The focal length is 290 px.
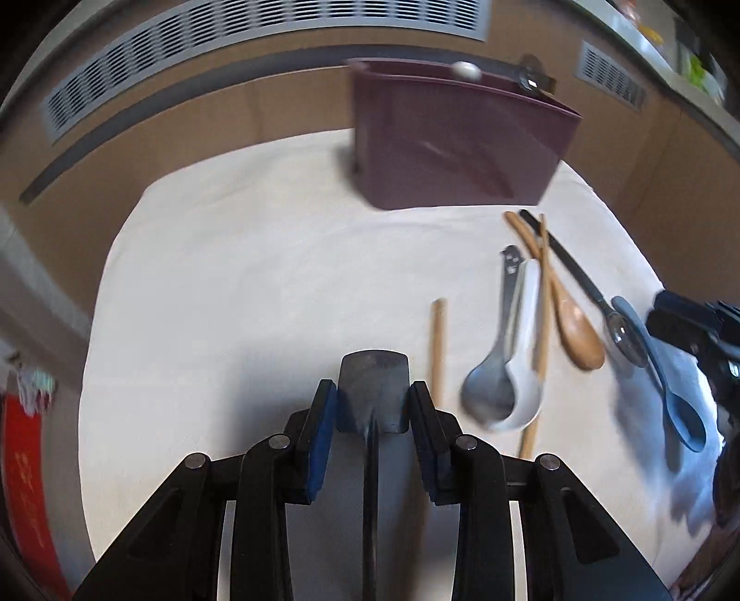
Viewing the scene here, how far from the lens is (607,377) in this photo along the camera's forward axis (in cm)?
13.5

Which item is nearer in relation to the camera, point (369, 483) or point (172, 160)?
point (369, 483)

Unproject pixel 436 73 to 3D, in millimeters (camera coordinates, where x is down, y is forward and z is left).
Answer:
(-190, 161, -52)

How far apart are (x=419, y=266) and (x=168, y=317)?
0.169 metres

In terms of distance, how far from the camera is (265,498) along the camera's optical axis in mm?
53

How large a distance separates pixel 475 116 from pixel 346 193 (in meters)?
0.119

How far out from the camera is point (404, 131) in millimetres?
141

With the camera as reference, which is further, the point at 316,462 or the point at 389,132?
the point at 389,132

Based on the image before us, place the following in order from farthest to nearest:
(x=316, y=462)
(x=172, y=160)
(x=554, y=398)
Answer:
(x=172, y=160) → (x=554, y=398) → (x=316, y=462)

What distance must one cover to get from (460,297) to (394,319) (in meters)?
0.043

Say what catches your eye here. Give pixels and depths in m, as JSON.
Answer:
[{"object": "maroon holder", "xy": [458, 138], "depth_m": 0.150}, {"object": "dark spatula", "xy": [373, 389], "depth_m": 0.111}]

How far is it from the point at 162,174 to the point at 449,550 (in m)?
0.449

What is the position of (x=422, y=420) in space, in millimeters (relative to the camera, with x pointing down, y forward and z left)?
(36, 90, -17)

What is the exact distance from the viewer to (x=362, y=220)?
19.9cm

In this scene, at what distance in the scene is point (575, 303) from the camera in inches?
6.34

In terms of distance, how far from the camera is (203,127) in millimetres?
237

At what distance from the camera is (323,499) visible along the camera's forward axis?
0.350 feet

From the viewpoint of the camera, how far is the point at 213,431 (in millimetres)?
120
